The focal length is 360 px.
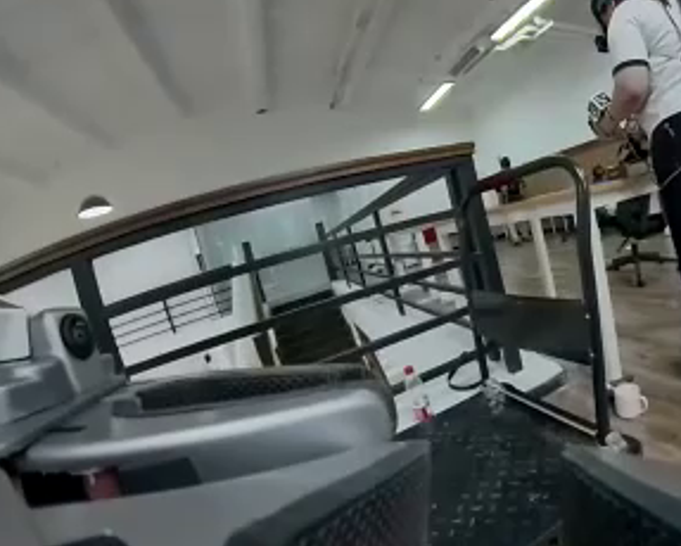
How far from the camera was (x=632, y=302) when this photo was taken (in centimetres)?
160.4

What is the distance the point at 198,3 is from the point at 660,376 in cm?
506.2

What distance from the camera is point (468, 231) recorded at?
133.5cm

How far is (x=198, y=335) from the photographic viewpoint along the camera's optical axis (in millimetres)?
6668

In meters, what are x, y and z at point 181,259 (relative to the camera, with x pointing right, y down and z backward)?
(-2.930, -0.233, -6.938)

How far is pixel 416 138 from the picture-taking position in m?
6.712

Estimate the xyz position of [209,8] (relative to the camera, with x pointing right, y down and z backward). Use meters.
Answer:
(-1.656, -2.837, -3.698)

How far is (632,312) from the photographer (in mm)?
1484

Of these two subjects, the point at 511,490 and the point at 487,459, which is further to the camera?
the point at 487,459

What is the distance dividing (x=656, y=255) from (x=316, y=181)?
7.954 ft

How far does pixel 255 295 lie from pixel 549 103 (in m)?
5.746

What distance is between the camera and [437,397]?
1304 millimetres

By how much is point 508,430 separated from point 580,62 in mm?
5273

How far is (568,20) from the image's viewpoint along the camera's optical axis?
3247 millimetres

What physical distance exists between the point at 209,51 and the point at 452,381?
16.635 ft

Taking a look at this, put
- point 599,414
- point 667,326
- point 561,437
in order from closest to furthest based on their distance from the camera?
point 599,414, point 561,437, point 667,326

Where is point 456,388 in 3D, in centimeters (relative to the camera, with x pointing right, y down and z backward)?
(42.4, 45.0, -130.1)

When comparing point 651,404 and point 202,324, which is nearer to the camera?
point 651,404

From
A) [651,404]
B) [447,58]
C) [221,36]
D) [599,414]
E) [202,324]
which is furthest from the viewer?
[202,324]

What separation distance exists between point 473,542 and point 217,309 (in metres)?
7.063

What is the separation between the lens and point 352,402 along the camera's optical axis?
104 mm

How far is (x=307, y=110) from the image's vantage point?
6568 mm

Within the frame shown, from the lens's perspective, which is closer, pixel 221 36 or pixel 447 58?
pixel 221 36
